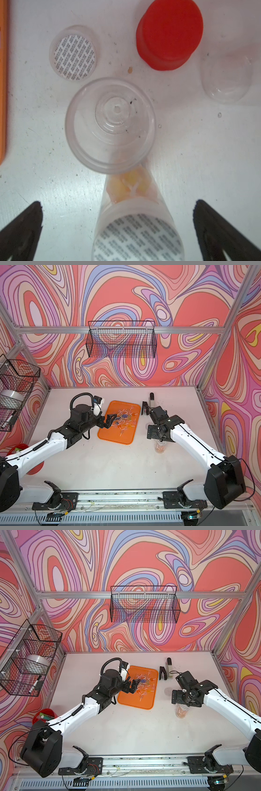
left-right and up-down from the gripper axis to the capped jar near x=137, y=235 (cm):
1.0 to the right and 0.8 down
